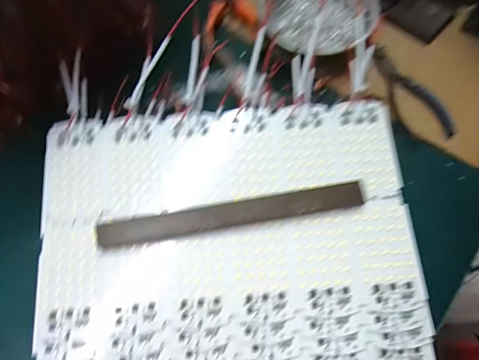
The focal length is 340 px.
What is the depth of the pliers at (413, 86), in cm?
37.5
